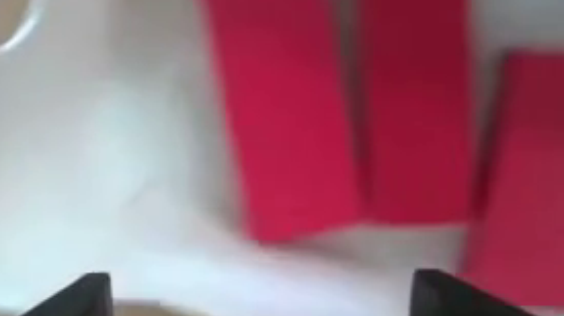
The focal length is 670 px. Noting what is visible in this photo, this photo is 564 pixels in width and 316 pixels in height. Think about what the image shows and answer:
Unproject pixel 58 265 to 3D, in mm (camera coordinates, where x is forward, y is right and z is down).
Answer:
(121, -42, 20)

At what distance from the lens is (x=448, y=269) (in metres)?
0.180

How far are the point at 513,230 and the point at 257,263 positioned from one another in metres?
0.061

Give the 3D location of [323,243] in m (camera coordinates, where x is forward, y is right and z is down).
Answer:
(0.178, 0.010, 0.023)

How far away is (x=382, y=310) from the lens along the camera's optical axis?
154mm

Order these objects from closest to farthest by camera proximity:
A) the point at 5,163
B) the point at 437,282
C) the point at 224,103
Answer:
the point at 437,282 → the point at 5,163 → the point at 224,103

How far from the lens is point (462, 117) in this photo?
0.162 m

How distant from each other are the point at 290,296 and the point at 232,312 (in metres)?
0.020

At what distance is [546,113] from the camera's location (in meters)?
0.161

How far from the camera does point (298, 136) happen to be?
16.3 cm

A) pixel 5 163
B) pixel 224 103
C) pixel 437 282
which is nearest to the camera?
pixel 437 282

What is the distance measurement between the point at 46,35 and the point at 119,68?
43mm

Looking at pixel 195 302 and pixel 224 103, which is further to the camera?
pixel 224 103

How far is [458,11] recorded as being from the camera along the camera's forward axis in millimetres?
158

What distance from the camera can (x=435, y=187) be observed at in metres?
0.165

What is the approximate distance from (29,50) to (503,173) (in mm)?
110

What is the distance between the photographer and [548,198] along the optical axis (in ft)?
0.534

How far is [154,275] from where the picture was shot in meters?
0.132

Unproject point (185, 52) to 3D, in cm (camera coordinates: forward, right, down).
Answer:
(17.6, -2.6, -2.8)

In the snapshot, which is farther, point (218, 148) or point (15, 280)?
point (218, 148)

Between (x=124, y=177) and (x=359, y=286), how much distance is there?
0.069 m

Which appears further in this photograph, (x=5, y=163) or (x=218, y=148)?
(x=218, y=148)

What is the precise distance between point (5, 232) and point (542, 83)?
0.401ft
